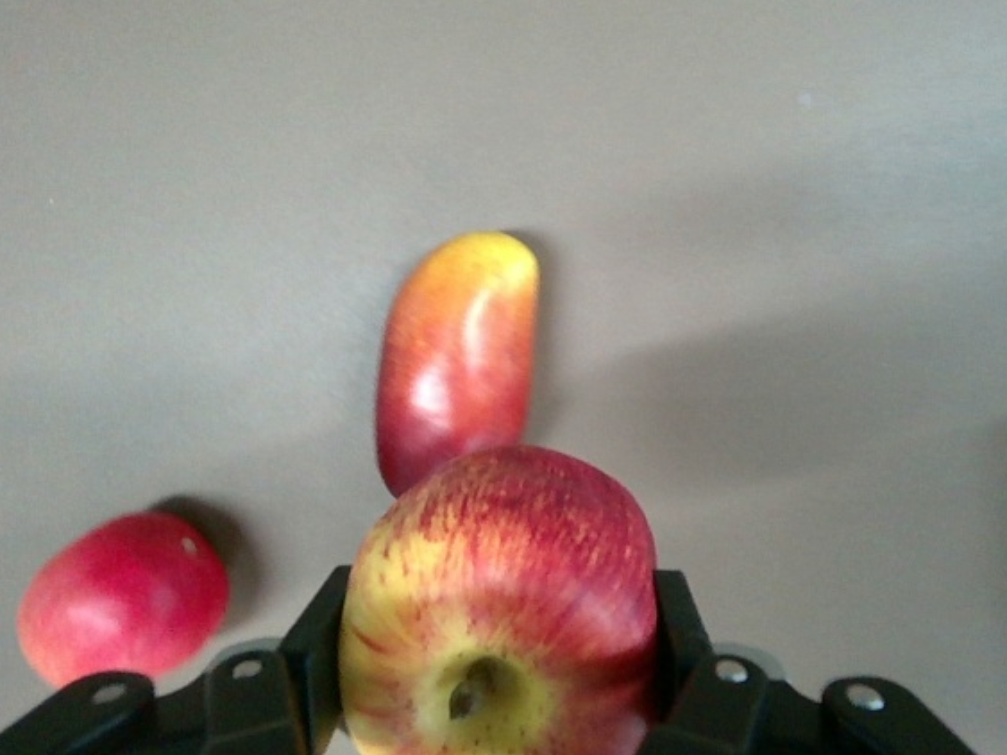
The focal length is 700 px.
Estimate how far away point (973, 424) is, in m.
0.32
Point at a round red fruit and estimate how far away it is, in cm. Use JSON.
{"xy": [122, 594], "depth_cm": 28.6}
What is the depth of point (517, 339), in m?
0.28
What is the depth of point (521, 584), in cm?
12.6
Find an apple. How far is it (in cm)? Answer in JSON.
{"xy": [498, 612], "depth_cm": 12.5}
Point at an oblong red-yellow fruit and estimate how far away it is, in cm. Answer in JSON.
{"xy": [453, 362], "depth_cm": 27.3}
